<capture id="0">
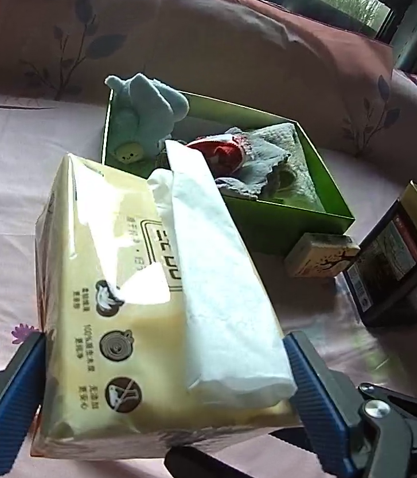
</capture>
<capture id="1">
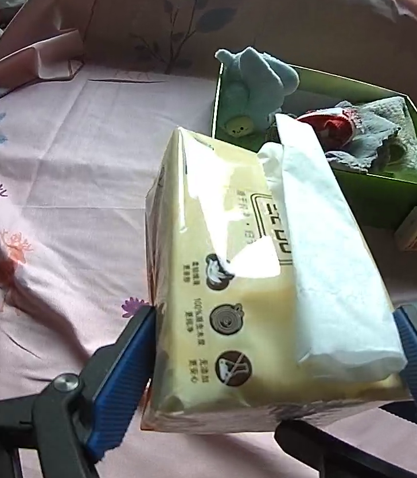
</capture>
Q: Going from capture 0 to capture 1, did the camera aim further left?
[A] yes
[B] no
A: A
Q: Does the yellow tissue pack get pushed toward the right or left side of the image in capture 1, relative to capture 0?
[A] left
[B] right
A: B
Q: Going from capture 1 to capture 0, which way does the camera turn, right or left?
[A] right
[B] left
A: A
